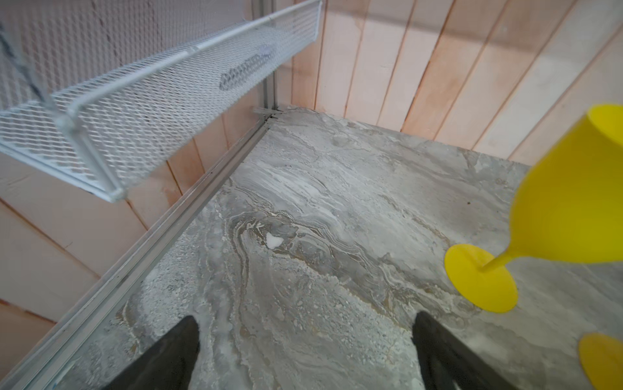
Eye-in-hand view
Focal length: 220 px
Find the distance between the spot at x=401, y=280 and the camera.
Approximately 235mm.
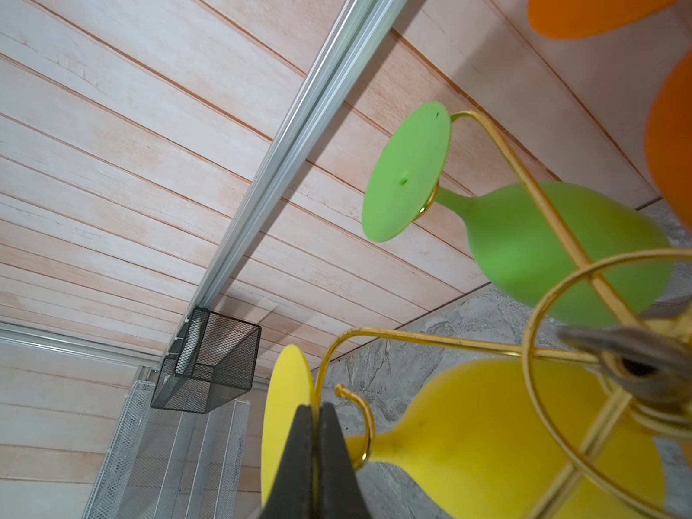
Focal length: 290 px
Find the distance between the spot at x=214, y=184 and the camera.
Approximately 354mm.
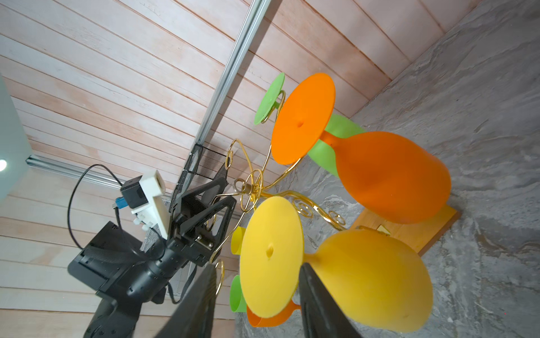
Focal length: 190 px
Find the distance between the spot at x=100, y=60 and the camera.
Approximately 510mm.
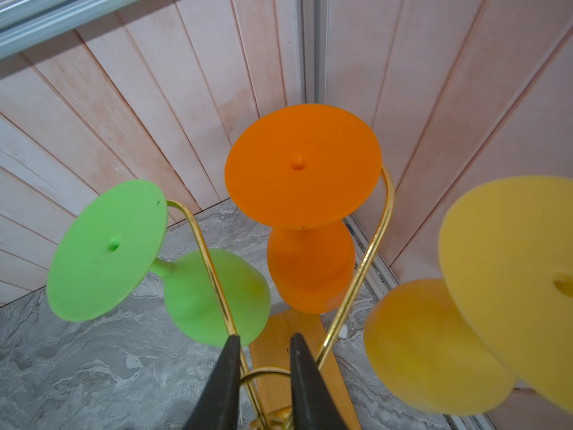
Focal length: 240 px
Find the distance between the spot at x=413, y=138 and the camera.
Approximately 291mm.
